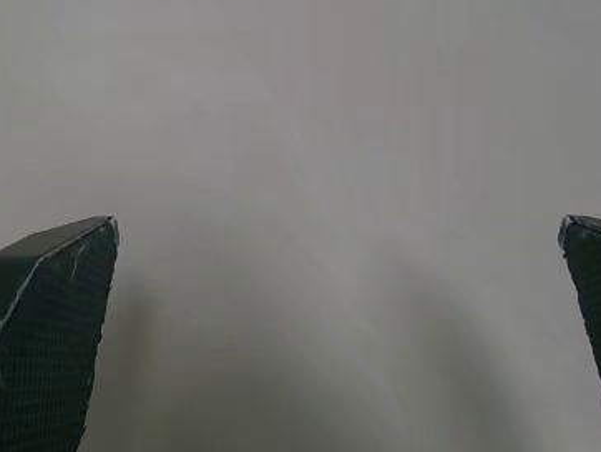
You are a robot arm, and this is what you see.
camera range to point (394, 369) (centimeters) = 13.9
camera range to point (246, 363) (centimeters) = 13.1
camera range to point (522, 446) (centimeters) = 13.0
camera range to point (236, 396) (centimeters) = 12.5
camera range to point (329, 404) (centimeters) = 13.0
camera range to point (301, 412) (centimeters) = 12.8
